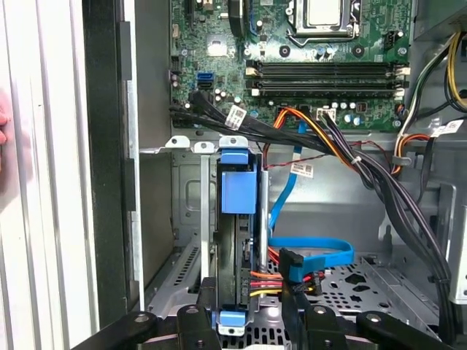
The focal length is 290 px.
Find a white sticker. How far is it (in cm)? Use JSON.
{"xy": [236, 117], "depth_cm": 24.3}
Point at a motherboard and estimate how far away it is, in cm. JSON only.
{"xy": [317, 57], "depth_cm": 29.9}
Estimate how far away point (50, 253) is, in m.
0.37
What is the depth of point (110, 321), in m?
0.18
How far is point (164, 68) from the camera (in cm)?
28.9
